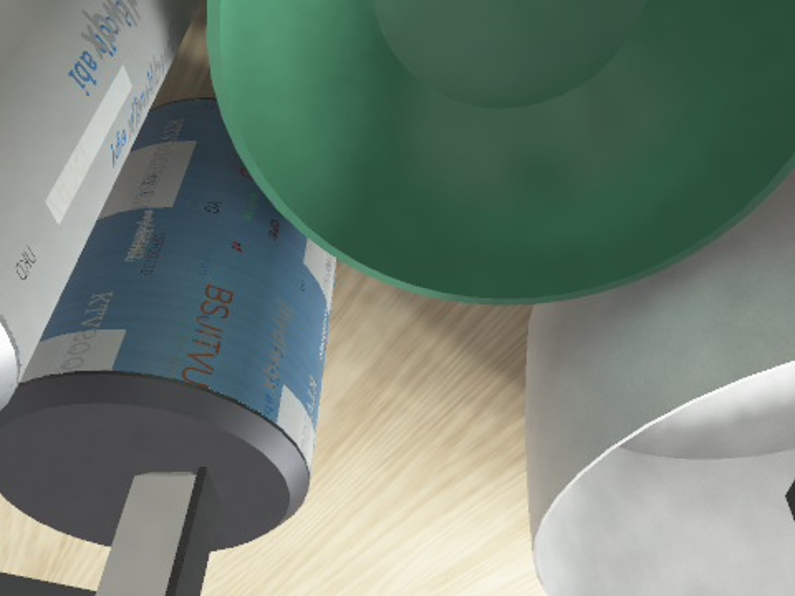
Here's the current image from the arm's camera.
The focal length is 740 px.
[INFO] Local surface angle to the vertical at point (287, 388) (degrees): 0
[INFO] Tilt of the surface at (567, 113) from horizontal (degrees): 40
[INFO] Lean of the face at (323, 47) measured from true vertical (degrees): 43
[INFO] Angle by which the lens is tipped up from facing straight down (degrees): 46
